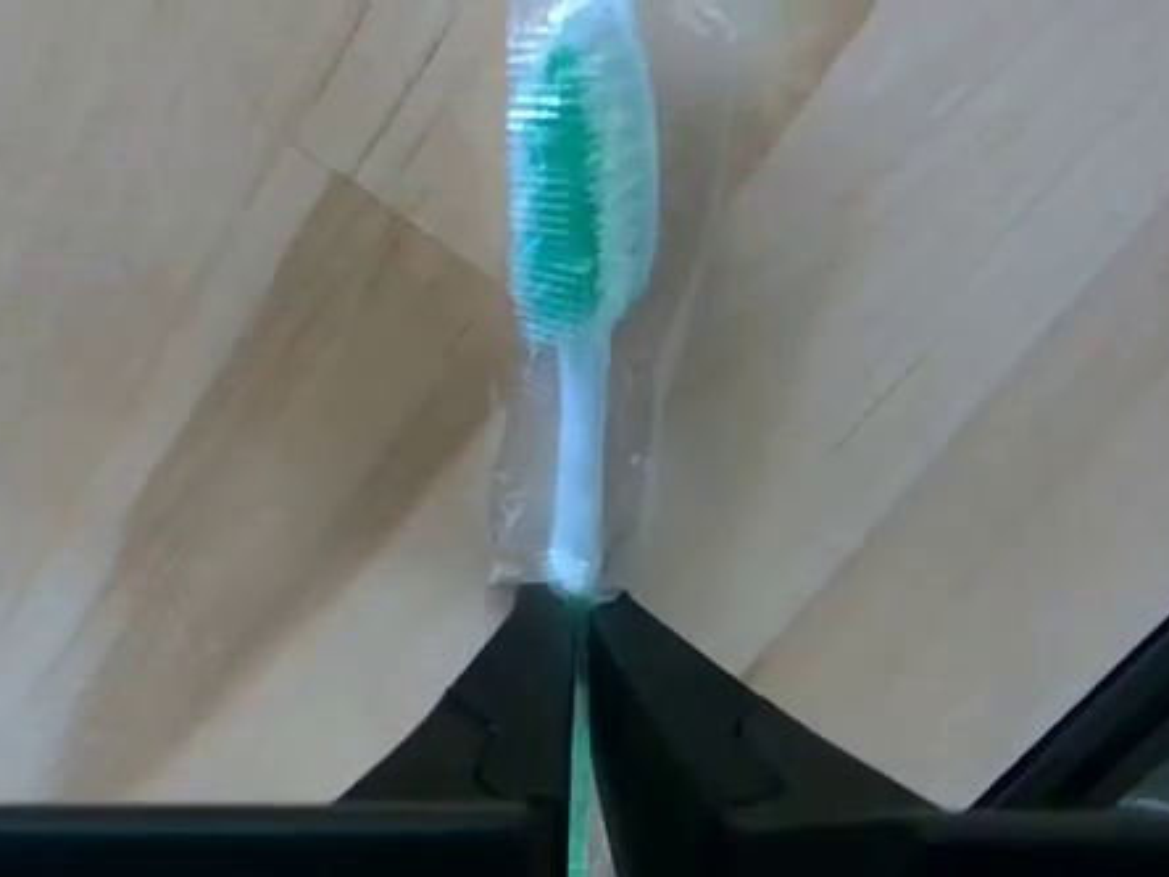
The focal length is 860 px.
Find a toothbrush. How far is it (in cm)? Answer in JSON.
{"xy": [580, 90], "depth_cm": 8.7}
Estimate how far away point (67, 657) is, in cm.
11.4
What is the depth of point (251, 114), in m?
0.09
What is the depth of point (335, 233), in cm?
9.6
